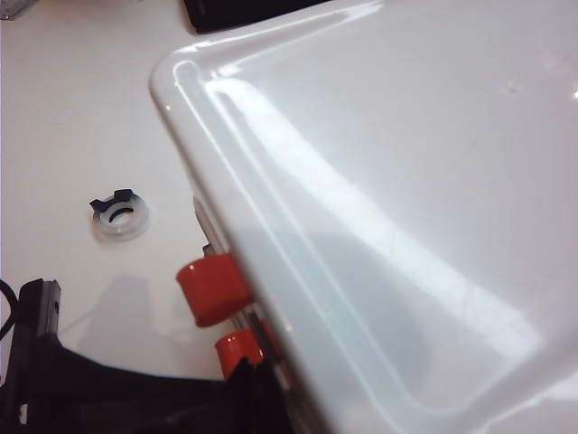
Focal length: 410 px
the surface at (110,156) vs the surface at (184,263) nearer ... surface at (184,263)
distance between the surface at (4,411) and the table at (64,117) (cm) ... 44.2
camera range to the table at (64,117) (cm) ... 50.9
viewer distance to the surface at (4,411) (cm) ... 15.2
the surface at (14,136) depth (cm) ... 49.3
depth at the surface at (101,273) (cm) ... 36.5
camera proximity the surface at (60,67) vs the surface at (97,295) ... surface at (97,295)
